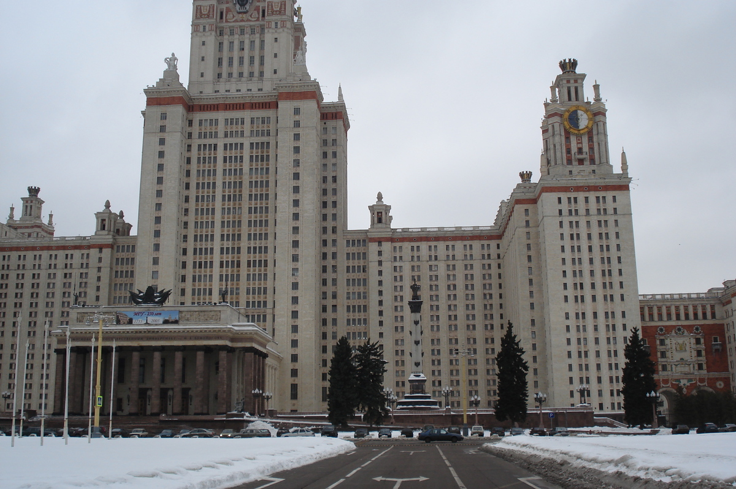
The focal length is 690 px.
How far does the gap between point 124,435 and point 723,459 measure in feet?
211

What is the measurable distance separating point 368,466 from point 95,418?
43008 mm

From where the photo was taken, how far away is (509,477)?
25484 mm

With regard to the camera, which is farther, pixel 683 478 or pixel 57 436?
pixel 57 436

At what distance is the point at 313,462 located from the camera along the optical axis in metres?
34.9

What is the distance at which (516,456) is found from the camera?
116 ft

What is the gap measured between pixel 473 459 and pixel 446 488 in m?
14.3

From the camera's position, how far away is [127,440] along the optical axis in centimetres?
5347

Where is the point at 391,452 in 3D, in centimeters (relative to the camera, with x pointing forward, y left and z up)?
(4359, -146, -1321)

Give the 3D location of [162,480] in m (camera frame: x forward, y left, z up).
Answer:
(21.12, 6.31, -7.25)

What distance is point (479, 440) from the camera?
65.2m

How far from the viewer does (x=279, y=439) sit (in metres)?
57.4

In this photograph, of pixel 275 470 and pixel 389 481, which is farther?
pixel 275 470

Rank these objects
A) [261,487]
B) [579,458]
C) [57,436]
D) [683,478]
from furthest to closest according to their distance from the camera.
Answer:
[57,436]
[579,458]
[261,487]
[683,478]

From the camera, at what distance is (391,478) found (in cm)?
2530

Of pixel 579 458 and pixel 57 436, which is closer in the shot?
pixel 579 458

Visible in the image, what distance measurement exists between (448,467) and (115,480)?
604 inches

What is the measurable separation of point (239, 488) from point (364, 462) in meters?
12.2

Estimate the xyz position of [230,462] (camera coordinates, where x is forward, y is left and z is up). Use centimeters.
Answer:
(2775, 554, -880)

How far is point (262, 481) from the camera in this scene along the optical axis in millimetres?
24578

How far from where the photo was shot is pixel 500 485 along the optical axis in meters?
22.8

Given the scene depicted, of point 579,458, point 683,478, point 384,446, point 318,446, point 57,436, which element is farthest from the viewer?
point 57,436

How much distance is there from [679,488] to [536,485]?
21.2ft
